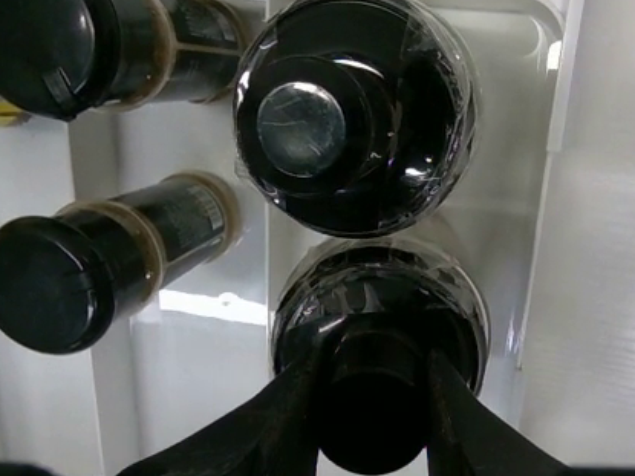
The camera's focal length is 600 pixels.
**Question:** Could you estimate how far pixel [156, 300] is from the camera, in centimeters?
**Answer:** 29.3 cm

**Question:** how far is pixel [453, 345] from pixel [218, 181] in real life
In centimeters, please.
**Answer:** 15.4 cm

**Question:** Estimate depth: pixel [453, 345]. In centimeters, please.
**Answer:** 14.3 cm

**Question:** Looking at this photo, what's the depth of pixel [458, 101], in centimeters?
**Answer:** 13.5 cm

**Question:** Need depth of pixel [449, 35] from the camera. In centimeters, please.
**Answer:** 14.2 cm

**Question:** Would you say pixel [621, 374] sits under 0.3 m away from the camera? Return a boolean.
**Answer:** true

